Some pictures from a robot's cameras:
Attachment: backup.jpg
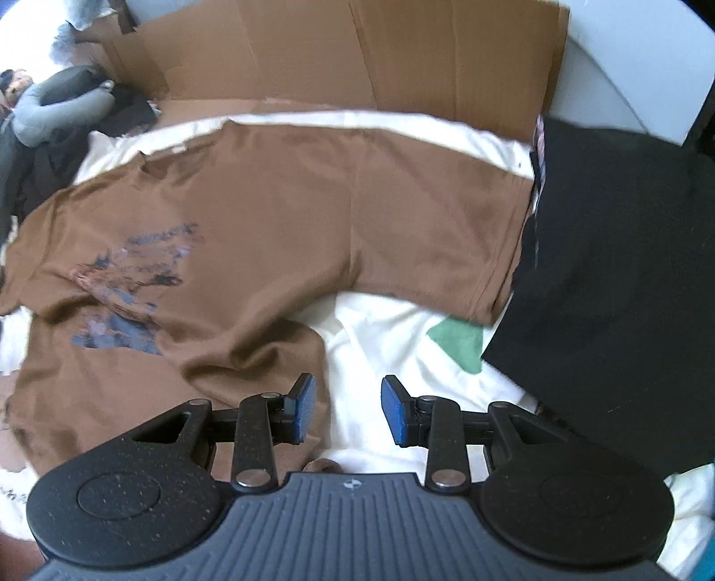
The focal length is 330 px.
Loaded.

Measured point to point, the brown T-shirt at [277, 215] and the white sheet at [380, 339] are 7.1 inches apart.
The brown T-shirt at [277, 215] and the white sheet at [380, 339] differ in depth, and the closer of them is the white sheet.
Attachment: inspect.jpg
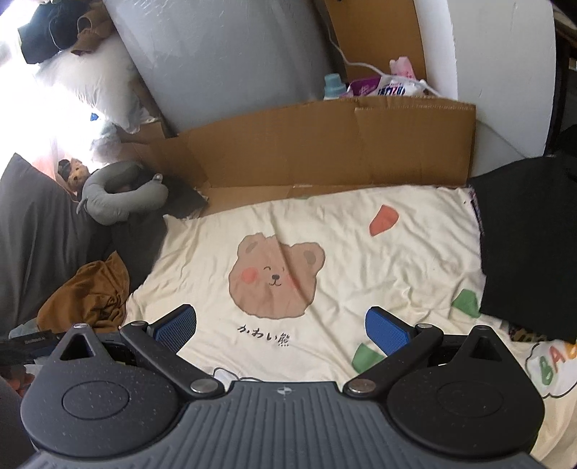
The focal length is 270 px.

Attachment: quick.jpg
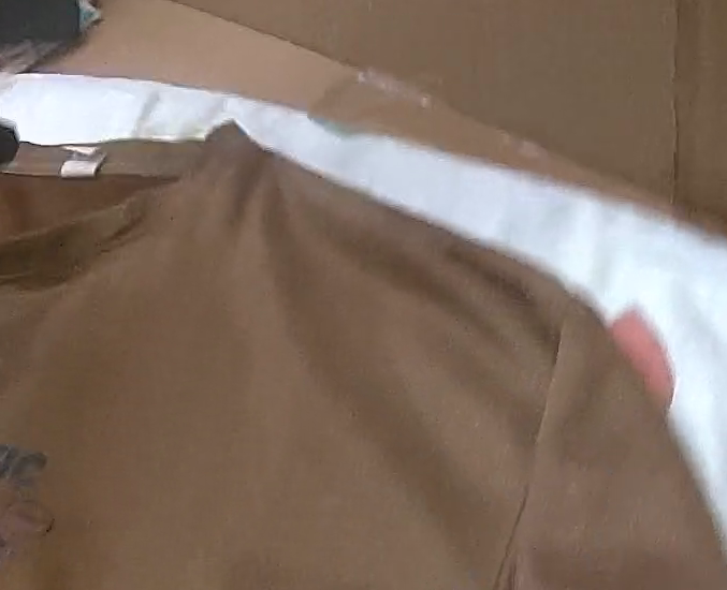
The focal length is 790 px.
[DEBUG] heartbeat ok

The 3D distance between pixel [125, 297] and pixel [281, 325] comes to 3.2 inches.
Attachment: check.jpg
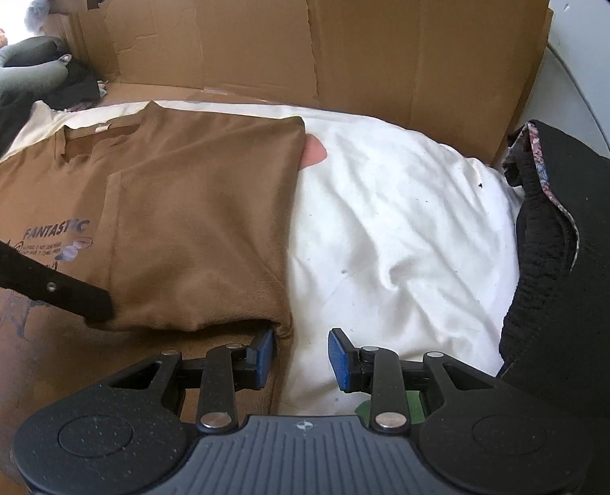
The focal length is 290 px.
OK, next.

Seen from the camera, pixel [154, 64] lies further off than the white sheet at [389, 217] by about 8.8 inches.
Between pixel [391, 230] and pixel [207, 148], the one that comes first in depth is pixel [391, 230].
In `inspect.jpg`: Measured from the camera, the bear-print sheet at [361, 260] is 19.6 inches away.
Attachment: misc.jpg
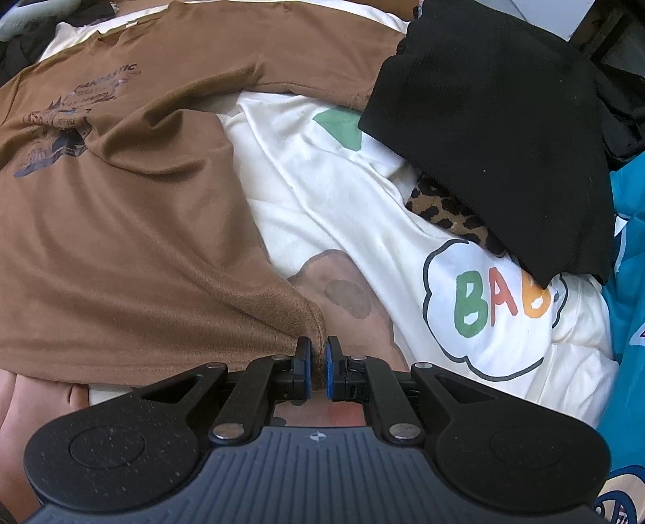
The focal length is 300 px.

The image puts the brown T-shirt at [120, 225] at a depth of 8.1 inches.
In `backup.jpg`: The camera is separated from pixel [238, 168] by 15.4 inches.
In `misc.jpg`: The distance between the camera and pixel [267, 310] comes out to 6.6 inches.
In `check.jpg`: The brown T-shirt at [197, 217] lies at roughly 8.8 inches from the camera.
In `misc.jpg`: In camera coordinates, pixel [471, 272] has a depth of 8.2 inches.
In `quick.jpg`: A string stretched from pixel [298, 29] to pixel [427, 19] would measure 5.1 inches.
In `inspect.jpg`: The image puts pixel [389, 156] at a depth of 21.5 inches.
